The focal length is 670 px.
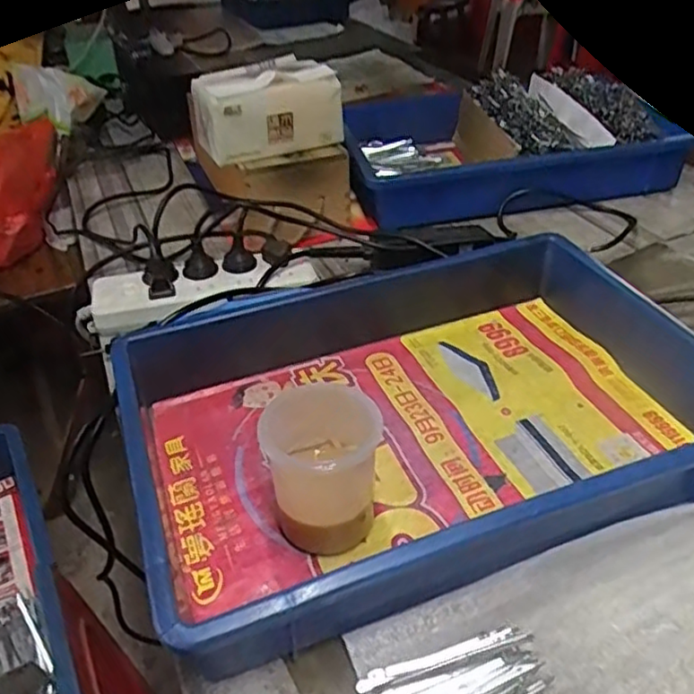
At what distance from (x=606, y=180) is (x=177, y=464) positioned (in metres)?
0.590

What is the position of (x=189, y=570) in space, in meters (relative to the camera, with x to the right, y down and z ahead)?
(-0.104, 0.147, 0.439)

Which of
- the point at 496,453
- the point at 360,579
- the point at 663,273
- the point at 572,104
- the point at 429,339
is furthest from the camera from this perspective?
the point at 572,104

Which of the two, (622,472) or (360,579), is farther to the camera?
(622,472)

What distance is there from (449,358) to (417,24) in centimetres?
235.6

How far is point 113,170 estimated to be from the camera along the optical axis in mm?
909

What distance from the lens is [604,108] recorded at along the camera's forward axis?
32.01 inches

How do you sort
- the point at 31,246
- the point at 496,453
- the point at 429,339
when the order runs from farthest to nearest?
the point at 31,246, the point at 429,339, the point at 496,453

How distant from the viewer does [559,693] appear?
0.374 metres

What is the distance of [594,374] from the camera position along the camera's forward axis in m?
0.573

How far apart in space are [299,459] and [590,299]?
340mm

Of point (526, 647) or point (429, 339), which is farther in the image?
point (429, 339)

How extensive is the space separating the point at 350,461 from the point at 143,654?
2.649 feet

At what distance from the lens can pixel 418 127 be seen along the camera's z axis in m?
1.109

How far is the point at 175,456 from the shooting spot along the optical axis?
1.692ft

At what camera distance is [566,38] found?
230.1cm

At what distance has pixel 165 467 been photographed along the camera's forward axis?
505 millimetres

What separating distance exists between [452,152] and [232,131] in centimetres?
37.1

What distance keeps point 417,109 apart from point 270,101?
516mm

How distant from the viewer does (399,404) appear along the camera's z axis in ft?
1.816

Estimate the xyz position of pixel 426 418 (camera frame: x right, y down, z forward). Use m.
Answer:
(0.064, 0.058, 0.539)

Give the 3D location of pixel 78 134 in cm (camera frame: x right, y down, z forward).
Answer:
(-35.4, -28.1, 87.8)

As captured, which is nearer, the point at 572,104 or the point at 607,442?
the point at 607,442
